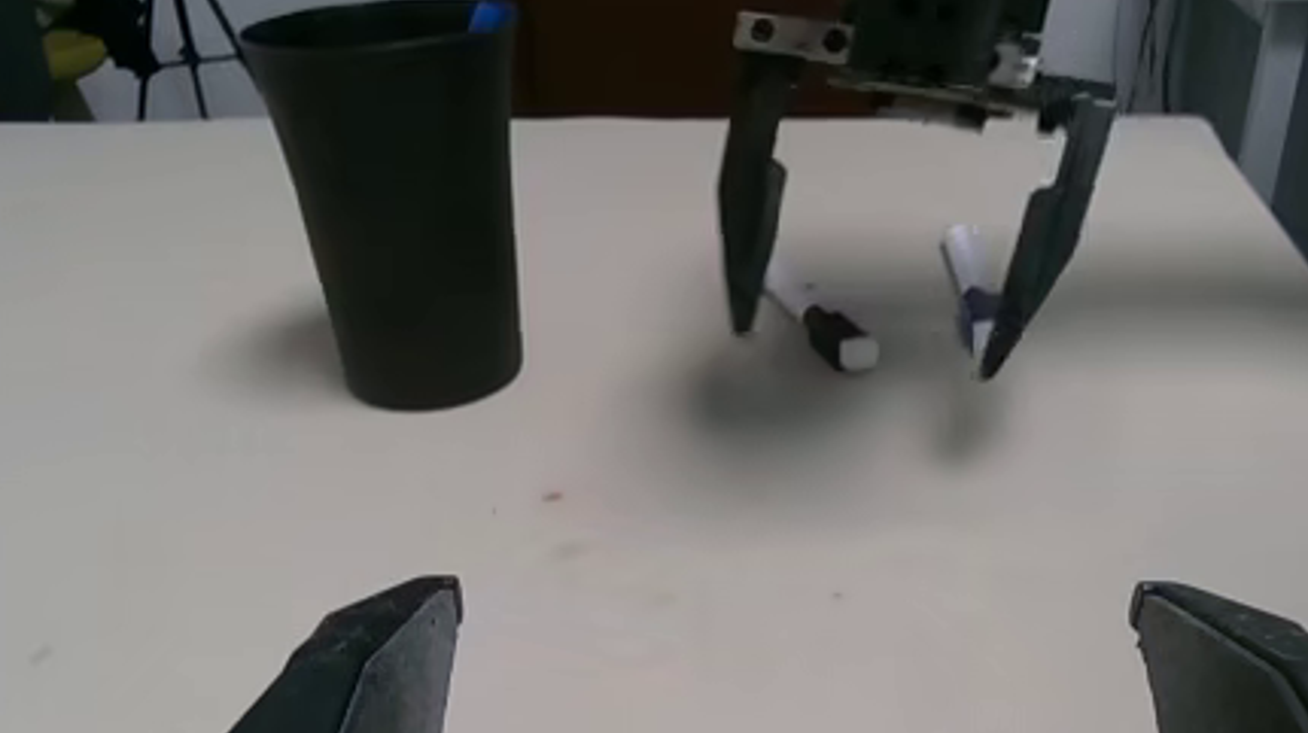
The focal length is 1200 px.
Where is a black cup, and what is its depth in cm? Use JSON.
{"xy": [387, 95], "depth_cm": 32.5}
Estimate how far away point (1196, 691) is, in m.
0.105
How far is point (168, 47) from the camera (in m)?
2.261
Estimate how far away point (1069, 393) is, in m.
0.372
